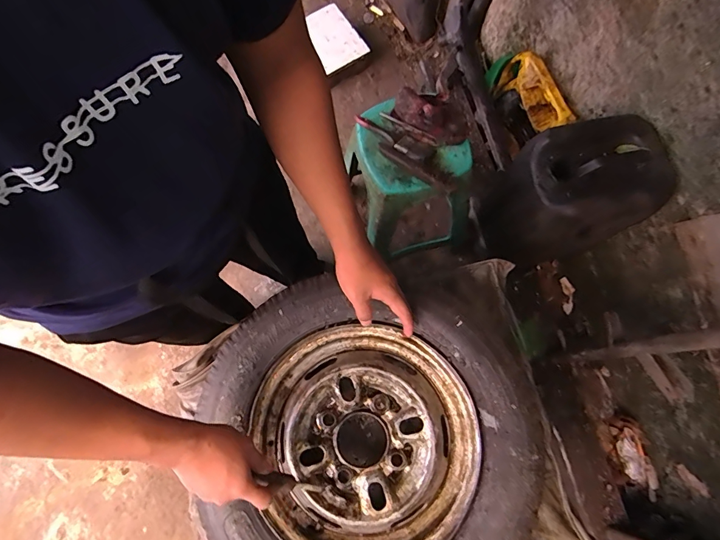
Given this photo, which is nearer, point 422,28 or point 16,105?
point 16,105

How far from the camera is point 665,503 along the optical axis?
3.440 ft

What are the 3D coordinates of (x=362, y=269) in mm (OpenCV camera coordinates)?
(3, 0, 505)

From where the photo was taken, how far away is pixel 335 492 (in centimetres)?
57.6

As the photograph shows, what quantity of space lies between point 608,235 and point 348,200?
2.276ft

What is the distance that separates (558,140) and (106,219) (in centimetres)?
87.8

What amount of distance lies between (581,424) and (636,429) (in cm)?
18.3

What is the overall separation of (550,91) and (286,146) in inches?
34.79

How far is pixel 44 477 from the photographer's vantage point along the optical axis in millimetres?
1211

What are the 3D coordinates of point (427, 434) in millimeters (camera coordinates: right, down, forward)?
(95, 234, 581)

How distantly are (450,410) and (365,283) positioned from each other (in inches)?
9.97

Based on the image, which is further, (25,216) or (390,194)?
(390,194)

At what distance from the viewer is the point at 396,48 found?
1469 millimetres

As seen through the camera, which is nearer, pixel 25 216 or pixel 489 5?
pixel 25 216

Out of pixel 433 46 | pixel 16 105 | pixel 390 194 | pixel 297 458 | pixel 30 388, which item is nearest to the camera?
pixel 16 105

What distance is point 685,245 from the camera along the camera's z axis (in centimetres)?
84.8

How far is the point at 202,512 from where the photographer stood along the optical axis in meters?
0.565

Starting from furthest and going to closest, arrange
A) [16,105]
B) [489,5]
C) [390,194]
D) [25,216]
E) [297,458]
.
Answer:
[489,5] > [390,194] > [297,458] > [25,216] > [16,105]

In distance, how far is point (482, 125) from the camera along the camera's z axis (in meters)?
1.266

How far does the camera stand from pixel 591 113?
1.021 metres

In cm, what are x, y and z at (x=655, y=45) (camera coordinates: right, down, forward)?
(56.9, -43.2, 79.1)

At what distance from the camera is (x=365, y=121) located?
92.5 centimetres

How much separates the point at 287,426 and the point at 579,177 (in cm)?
72.3
